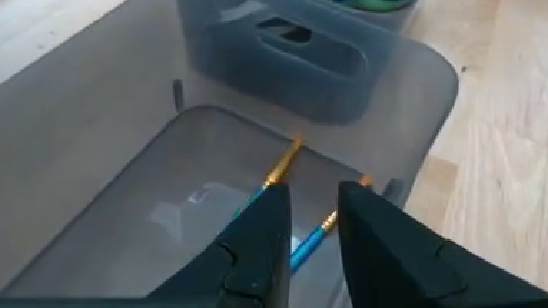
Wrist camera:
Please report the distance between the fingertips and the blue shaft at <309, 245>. approx. 11.2 cm
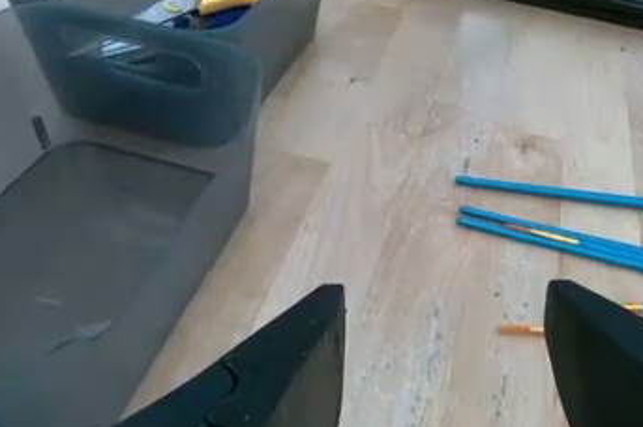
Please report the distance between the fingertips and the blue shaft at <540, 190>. approx. 27.2 cm
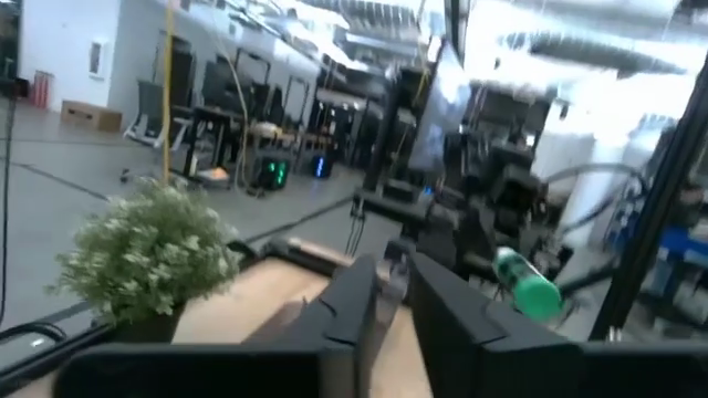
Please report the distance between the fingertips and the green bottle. approx. 23.0 cm
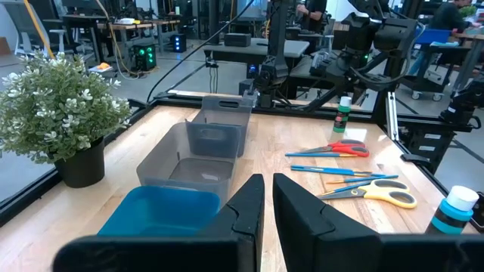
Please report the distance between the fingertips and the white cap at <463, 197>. approx. 34.1 cm
